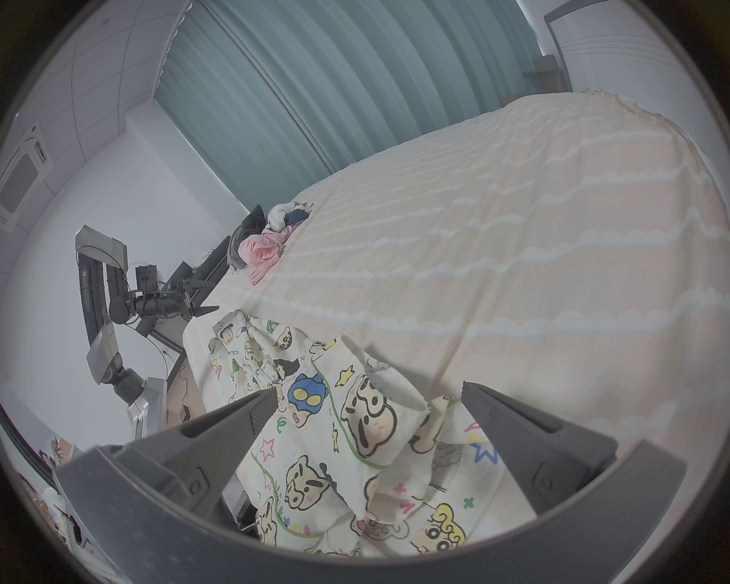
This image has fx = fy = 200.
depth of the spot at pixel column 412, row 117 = 40.3 in.
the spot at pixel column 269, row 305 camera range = 17.1 in.
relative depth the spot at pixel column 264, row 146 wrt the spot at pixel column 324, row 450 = 54.8 in.
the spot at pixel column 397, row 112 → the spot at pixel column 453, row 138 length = 30.5 in.
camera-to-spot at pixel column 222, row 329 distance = 16.1 in.
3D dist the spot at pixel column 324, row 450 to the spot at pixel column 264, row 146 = 90.4 in.
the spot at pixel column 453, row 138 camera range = 23.1 in.
